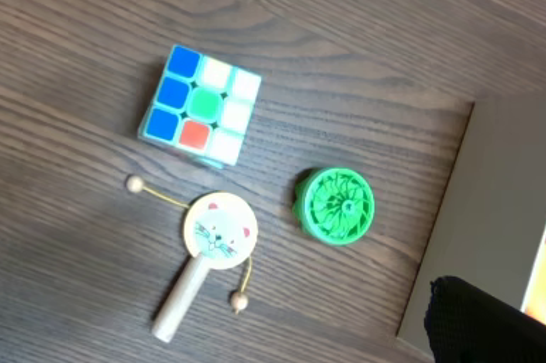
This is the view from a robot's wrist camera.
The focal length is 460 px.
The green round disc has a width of 5.4 centimeters.
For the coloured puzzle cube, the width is 5.5 centimeters.
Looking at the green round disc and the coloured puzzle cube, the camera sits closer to the coloured puzzle cube.
